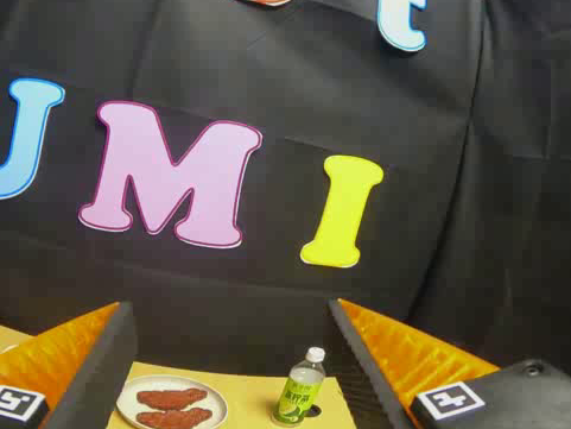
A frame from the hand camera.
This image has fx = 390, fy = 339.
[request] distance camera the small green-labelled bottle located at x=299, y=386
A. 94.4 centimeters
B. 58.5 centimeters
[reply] B. 58.5 centimeters
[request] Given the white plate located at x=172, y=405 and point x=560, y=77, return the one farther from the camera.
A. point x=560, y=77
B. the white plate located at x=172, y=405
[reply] A. point x=560, y=77
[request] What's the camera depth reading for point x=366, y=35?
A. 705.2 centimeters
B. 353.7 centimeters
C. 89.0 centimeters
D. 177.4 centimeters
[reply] C. 89.0 centimeters
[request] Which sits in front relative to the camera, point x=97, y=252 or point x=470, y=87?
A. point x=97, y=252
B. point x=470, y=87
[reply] A. point x=97, y=252
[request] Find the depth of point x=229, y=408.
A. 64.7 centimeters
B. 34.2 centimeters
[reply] A. 64.7 centimeters
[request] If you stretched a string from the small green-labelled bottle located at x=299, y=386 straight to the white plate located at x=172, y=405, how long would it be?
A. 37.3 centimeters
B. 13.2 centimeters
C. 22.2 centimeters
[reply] C. 22.2 centimeters
